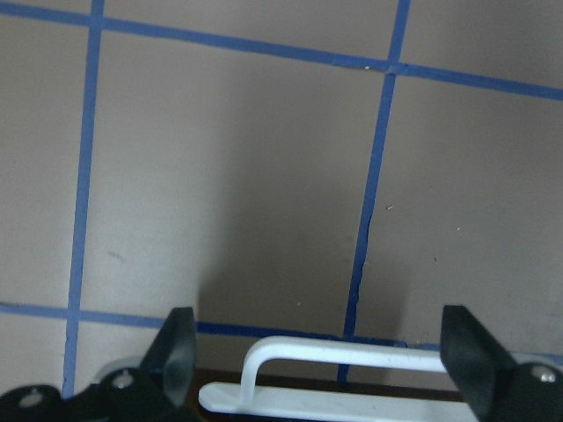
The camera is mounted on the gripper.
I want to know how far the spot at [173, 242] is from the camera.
Roughly 0.350 m.
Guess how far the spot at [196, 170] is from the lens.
Roughly 0.345 m.
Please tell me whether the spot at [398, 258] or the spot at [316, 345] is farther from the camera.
The spot at [398, 258].
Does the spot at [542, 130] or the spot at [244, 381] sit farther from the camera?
The spot at [542, 130].
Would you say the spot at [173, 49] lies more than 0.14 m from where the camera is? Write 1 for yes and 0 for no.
1
